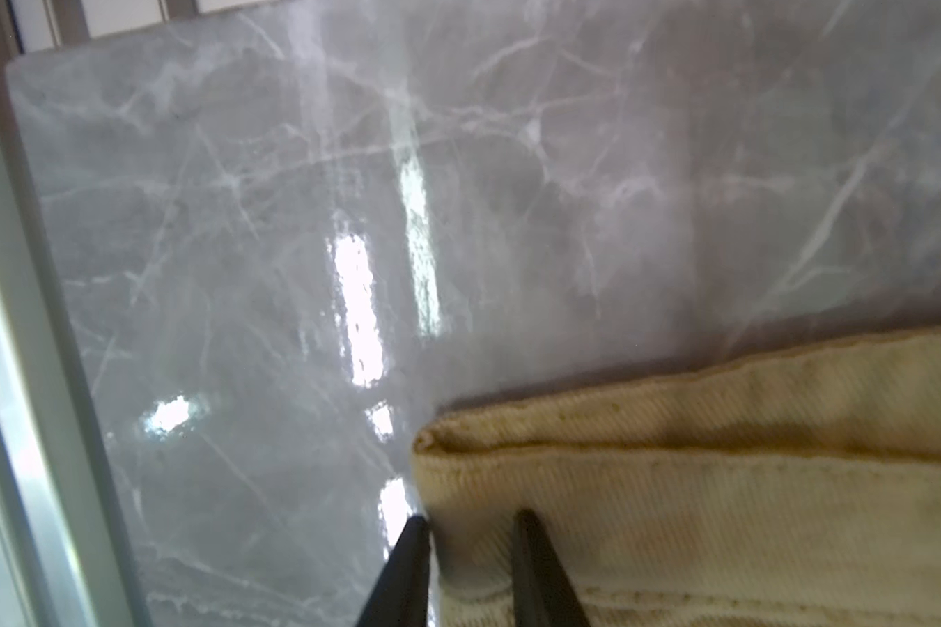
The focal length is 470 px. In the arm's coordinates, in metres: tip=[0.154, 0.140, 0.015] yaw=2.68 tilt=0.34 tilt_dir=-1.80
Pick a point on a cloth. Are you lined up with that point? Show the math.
Cloth: at (872, 515)
Where the gripper would land: (476, 539)
Offset right in the image ≈ 0.070 m
Offset up in the image ≈ 0.012 m
Image right, in the arm's axes = (cos(yaw), sin(yaw)) = (cos(2.68), sin(2.68)) = (-0.895, 0.445)
Image up, in the arm's axes = (-sin(yaw), cos(yaw)) = (-0.445, -0.895)
Move = offset right × image right + offset up × image up = 0.070 × (-0.895, 0.445) + 0.012 × (-0.445, -0.895) = (-0.068, 0.020) m
Goal = tip + move = (0.154, 0.140) + (-0.068, 0.020) = (0.086, 0.160) m
Distance to move = √((-0.068)² + 0.020²) = 0.071 m
Lined up (within 0.02 m)? 0.071 ≥ 0.02, so no
